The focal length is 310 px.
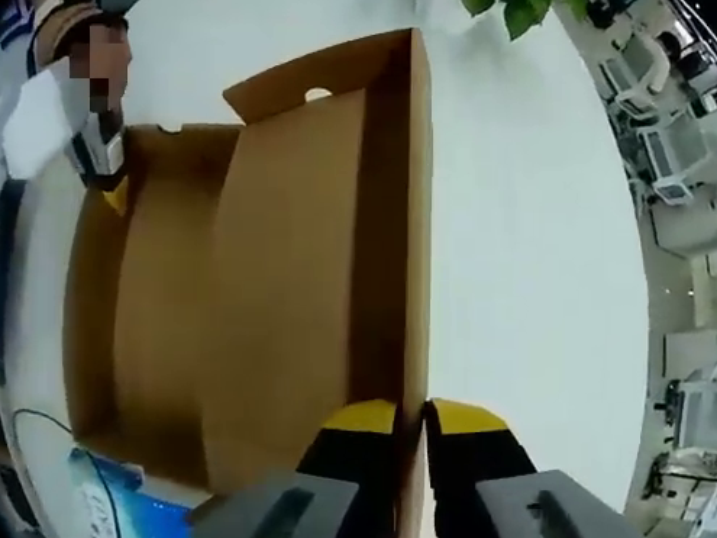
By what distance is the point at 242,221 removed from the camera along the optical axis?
0.196 m

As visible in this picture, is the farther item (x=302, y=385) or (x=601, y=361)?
(x=601, y=361)

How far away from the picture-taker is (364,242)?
0.157 metres

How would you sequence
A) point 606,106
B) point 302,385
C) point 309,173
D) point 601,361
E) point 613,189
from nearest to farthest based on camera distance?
1. point 302,385
2. point 309,173
3. point 601,361
4. point 613,189
5. point 606,106

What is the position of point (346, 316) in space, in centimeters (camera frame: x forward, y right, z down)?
(15.3, -0.6, 2.4)

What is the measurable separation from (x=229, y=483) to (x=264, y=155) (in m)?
0.233

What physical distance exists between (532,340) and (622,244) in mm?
349

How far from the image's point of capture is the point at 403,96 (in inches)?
6.65

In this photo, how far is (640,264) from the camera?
46.4 cm

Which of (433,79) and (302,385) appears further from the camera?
(433,79)

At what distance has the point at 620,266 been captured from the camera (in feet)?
1.442

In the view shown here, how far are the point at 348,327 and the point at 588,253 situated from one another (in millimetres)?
483

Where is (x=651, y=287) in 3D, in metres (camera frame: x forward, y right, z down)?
(1.630, 2.346, 0.172)

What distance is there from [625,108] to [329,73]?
8.808 feet

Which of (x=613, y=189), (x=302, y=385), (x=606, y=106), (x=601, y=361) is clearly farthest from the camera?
(x=606, y=106)

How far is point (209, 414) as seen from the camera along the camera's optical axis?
178mm

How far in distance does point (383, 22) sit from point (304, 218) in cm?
47.2

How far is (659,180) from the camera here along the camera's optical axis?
1293 mm

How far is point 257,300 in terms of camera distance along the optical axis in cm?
17.7

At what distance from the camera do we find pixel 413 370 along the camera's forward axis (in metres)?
0.109

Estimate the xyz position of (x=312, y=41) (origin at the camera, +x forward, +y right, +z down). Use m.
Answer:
(0.371, -0.085, -0.345)

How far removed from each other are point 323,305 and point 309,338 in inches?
0.78

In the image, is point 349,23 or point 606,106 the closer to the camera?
point 349,23
